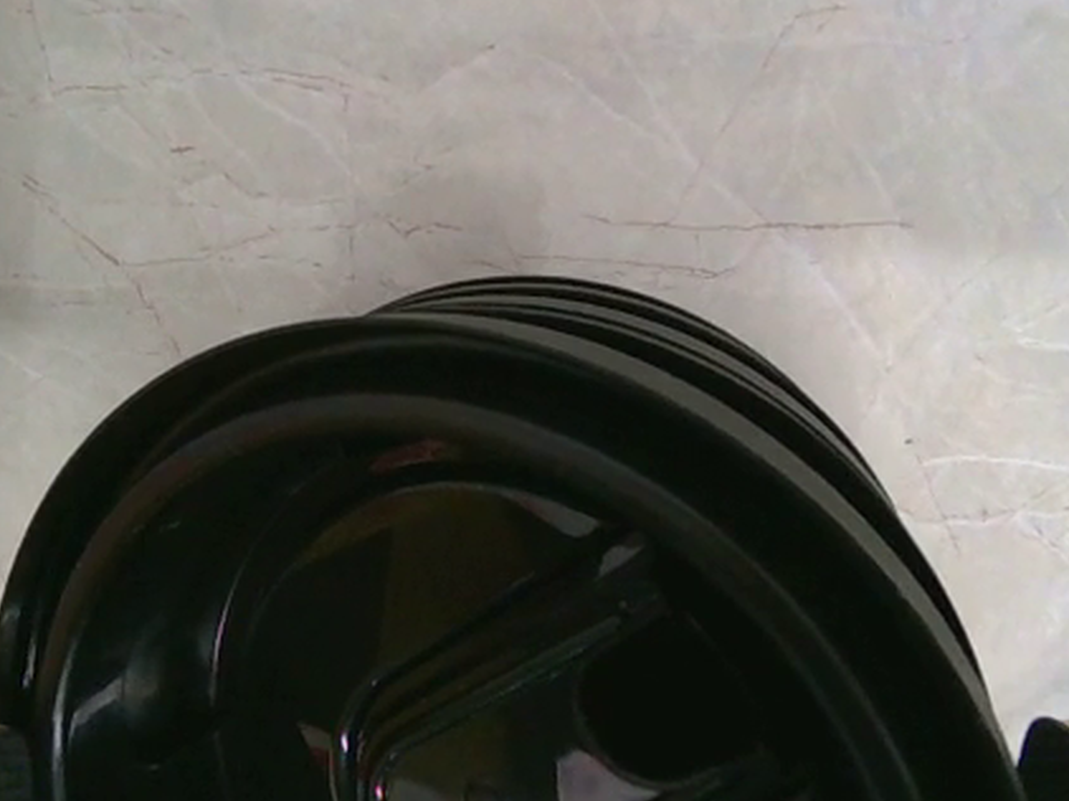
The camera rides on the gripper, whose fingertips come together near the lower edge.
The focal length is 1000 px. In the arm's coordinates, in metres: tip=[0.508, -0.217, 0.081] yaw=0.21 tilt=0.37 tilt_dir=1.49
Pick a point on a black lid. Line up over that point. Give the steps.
Black lid: at (472, 642)
Going straight down, the gripper lands at: (526, 775)
Gap right in the picture ~ -0.004 m
Gap up in the picture ~ 0.013 m
Picture right, in the arm's axes = (cos(yaw), sin(yaw)) = (cos(0.21), sin(0.21)) = (0.978, 0.208)
Picture up, in the arm's axes = (-sin(yaw), cos(yaw)) = (-0.208, 0.978)
Move = gap right * picture right + gap up * picture up = -0.004 * (0.978, 0.208) + 0.013 * (-0.208, 0.978) = (-0.007, 0.012) m
New position = tip + move = (0.508, -0.217) + (-0.007, 0.012) = (0.501, -0.205) m
Distance to move = sqrt((-0.007)**2 + 0.012**2) = 0.014 m
Lined up before the move (within 0.02 m)? 0.014 < 0.02, so yes
